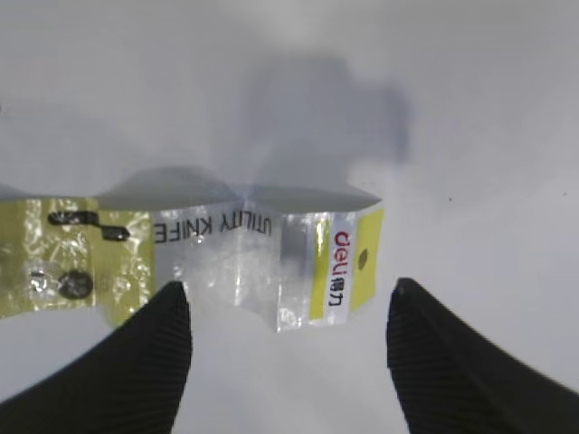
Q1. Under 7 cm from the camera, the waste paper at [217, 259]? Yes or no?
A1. No

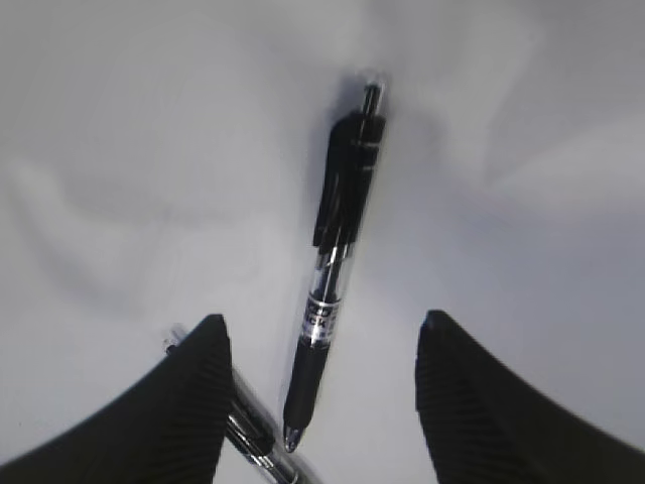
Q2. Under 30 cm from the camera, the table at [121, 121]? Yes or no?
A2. Yes

